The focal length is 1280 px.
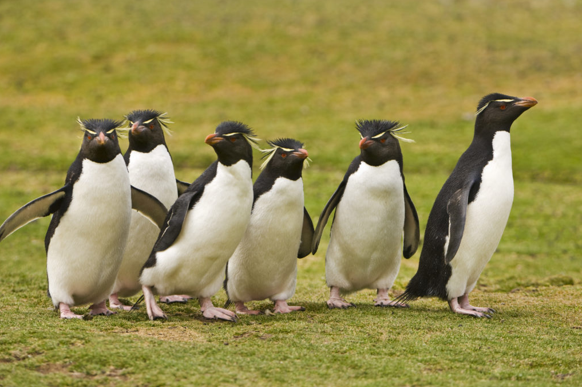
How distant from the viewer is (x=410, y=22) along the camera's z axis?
197ft

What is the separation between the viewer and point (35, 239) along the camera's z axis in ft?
71.9

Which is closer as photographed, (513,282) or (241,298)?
(241,298)

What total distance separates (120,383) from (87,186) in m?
3.23

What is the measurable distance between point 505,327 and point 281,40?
153 ft

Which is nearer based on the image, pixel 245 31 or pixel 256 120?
pixel 256 120

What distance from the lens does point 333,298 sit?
1263 centimetres

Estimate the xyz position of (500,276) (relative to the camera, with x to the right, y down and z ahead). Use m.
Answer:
(3.02, 1.19, 18.50)

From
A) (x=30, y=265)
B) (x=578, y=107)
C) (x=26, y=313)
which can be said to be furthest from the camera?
(x=578, y=107)

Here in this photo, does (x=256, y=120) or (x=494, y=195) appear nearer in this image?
(x=494, y=195)

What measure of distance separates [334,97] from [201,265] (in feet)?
123

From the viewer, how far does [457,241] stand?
11056mm

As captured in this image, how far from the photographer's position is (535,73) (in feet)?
163

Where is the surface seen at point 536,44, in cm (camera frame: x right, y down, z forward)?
(1064, -645, 5560)

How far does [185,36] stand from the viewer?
185 feet

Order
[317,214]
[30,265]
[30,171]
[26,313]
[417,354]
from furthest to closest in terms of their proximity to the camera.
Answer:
[30,171] → [317,214] → [30,265] → [26,313] → [417,354]

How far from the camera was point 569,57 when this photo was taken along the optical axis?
5182 centimetres

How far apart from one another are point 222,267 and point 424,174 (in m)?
21.9

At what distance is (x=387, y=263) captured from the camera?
1251 centimetres

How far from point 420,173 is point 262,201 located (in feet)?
71.1

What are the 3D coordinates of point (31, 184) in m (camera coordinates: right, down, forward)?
(-5.89, -0.21, 29.09)

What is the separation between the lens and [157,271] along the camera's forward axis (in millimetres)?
10741

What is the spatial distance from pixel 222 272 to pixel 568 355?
11.3ft
